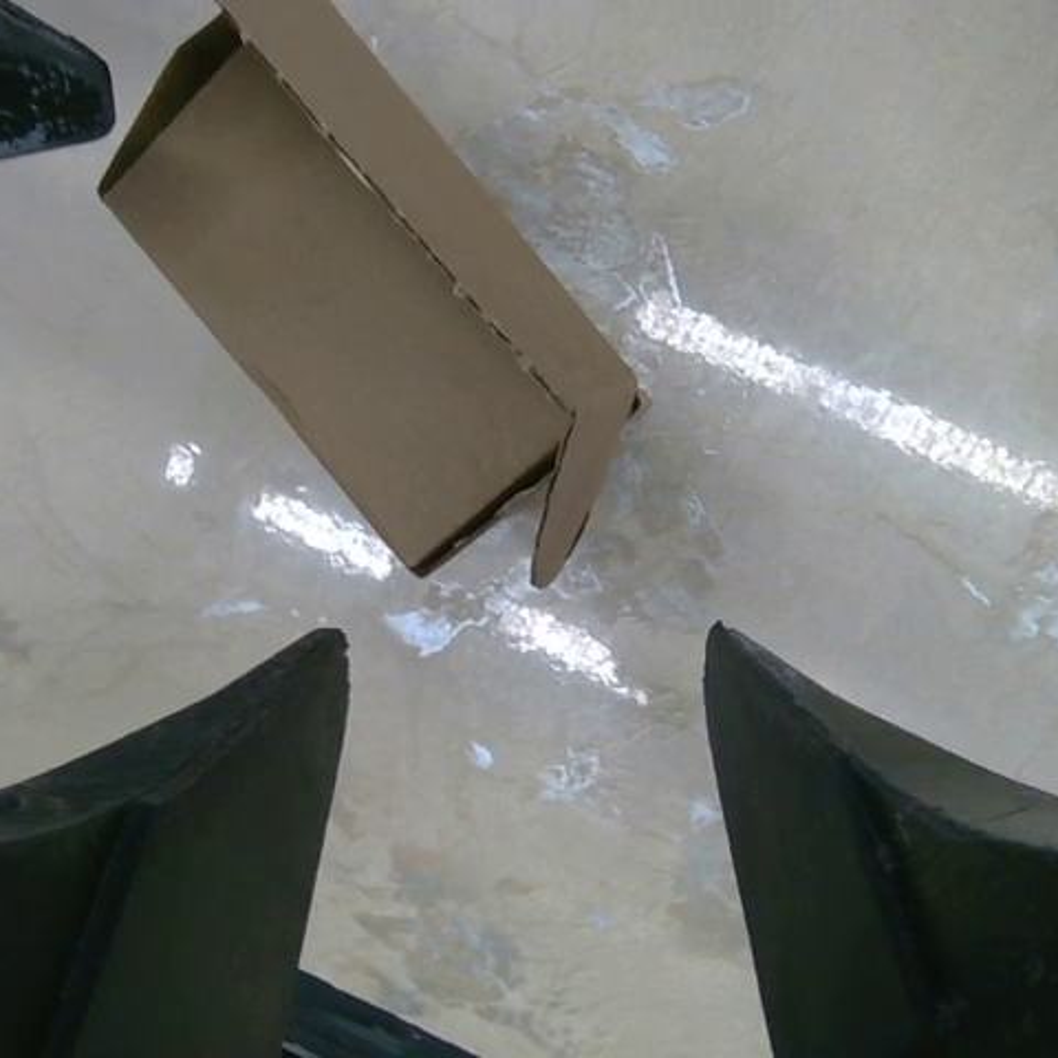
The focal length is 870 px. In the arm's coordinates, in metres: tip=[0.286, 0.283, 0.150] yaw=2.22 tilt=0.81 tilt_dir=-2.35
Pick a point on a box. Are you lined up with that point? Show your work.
Box: pixel (278, 175)
Where the gripper would land if lowered straight down: (588, 566)
Gap right in the image ≈ -0.055 m
Gap up in the image ≈ 0.091 m
Image right, in the arm's axes = (cos(yaw), sin(yaw)) = (cos(2.22), sin(2.22)) = (-0.605, 0.797)
Image up, in the arm's axes = (-sin(yaw), cos(yaw)) = (-0.797, -0.605)
Move = gap right · image right + gap up · image up = -0.055 · (-0.605, 0.797) + 0.091 · (-0.797, -0.605) = (-0.039, -0.099) m
Target = tip + move = (0.286, 0.283) + (-0.039, -0.099) = (0.247, 0.184) m
Length of the move = √((-0.039)² + (-0.099)²) = 0.106 m
Lined up (within 0.02 m)? 0.106 ≥ 0.02, so no
